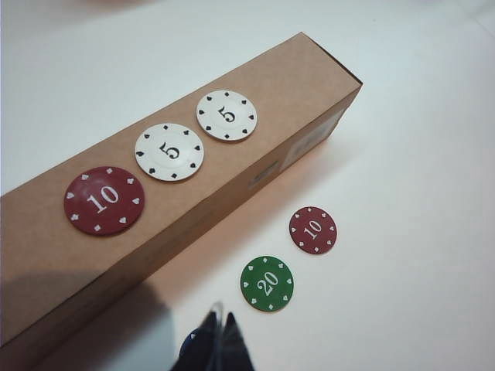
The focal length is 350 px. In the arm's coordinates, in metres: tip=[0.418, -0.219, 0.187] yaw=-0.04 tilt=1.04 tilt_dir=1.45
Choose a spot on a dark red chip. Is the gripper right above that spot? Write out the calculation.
Dark red chip: pixel (104, 200)
Going straight down, the gripper lands at: (203, 363)
Error right in the picture ≈ -0.060 m
Error up in the picture ≈ 0.069 m
Picture right, in the arm's axes = (cos(yaw), sin(yaw)) = (cos(-0.04), sin(-0.04)) = (0.999, -0.040)
Picture up, in the arm's axes = (-sin(yaw), cos(yaw)) = (0.040, 0.999)
Move = error right * picture right + error up * picture up = -0.060 * (0.999, -0.040) + 0.069 * (0.040, 0.999) = (-0.057, 0.071) m
New position = tip + move = (0.418, -0.219) + (-0.057, 0.071) = (0.361, -0.148) m
Length of the move = sqrt((-0.057)^2 + 0.071^2) = 0.091 m
Lined up (within 0.02 m)? 0.091 >= 0.02, so no
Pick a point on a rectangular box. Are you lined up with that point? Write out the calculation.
Rectangular box: pixel (63, 273)
Going straight down, the gripper lands at: (203, 363)
Error right in the picture ≈ -0.070 m
Error up in the picture ≈ 0.031 m
Picture right, in the arm's axes = (cos(yaw), sin(yaw)) = (cos(-0.04), sin(-0.04)) = (0.999, -0.040)
Picture up, in the arm's axes = (-sin(yaw), cos(yaw)) = (0.040, 0.999)
Move = error right * picture right + error up * picture up = -0.070 * (0.999, -0.040) + 0.031 * (0.040, 0.999) = (-0.069, 0.034) m
New position = tip + move = (0.418, -0.219) + (-0.069, 0.034) = (0.349, -0.185) m
Length of the move = sqrt((-0.069)^2 + 0.034^2) = 0.077 m
Lined up (within 0.02 m)? 0.077 >= 0.02, so no
